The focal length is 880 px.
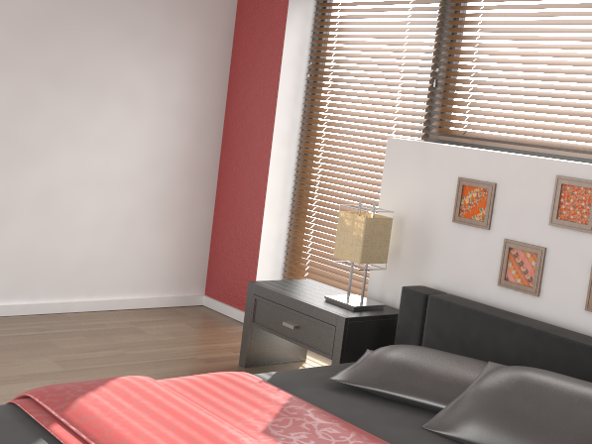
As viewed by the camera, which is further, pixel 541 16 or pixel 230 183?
pixel 230 183

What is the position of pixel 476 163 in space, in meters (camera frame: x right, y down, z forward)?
(0.78, -0.26, 3.81)

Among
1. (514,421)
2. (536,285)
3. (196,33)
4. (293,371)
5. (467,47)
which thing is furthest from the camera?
(196,33)

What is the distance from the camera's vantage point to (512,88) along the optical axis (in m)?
4.08

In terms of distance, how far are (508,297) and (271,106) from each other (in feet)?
6.49

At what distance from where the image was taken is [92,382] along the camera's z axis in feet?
9.04

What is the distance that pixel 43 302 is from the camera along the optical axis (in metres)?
4.84

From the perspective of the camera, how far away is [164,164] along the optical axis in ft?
17.0

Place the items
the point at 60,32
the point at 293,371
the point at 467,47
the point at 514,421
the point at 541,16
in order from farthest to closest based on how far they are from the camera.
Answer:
the point at 60,32 → the point at 467,47 → the point at 541,16 → the point at 293,371 → the point at 514,421

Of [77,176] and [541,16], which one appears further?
[77,176]

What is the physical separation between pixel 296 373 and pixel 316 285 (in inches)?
45.2

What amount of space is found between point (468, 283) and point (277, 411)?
139 cm

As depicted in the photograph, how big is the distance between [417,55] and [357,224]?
43.7 inches

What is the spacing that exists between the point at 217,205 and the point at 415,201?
1.73 metres

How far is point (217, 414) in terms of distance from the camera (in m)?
2.66

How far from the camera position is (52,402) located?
2545 millimetres

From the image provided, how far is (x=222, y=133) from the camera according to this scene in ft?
17.8

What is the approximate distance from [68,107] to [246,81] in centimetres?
108

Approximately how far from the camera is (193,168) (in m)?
5.33

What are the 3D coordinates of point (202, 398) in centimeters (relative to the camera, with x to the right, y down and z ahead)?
(-29, 56, 278)

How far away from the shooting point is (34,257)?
15.6 ft

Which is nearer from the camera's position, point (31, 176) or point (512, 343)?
point (512, 343)

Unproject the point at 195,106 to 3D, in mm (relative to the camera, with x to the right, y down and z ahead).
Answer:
(-603, -695, 5260)
